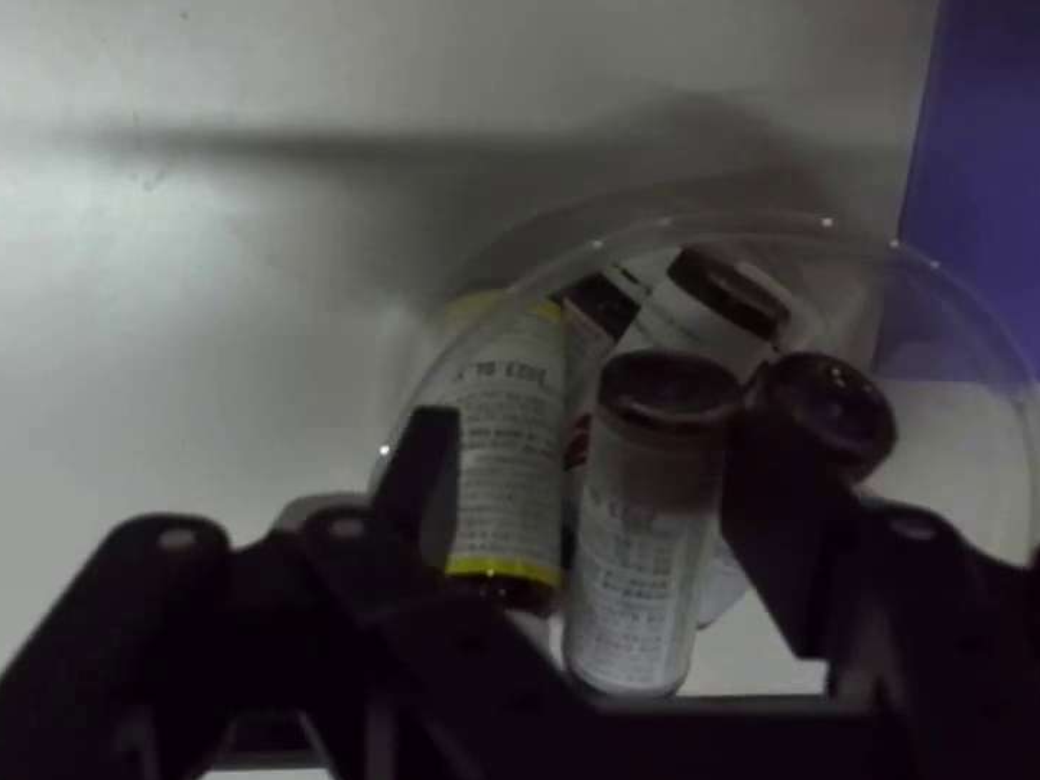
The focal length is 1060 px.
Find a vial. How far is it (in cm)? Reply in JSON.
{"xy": [665, 409], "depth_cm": 17.4}
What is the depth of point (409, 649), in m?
0.10
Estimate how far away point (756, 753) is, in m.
0.09
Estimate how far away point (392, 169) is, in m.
0.23
